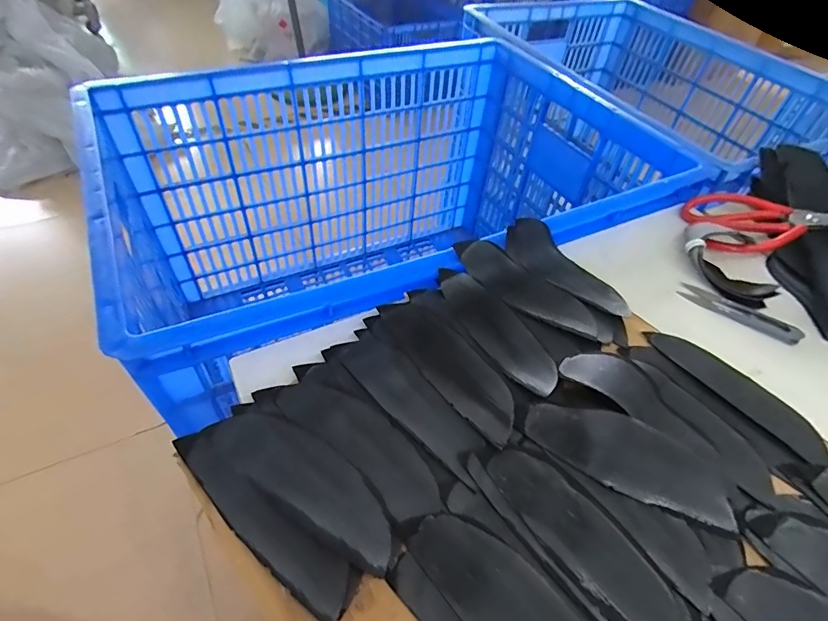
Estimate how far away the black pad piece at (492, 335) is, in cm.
36.4
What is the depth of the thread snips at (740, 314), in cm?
41.8
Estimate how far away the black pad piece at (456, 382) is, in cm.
34.7
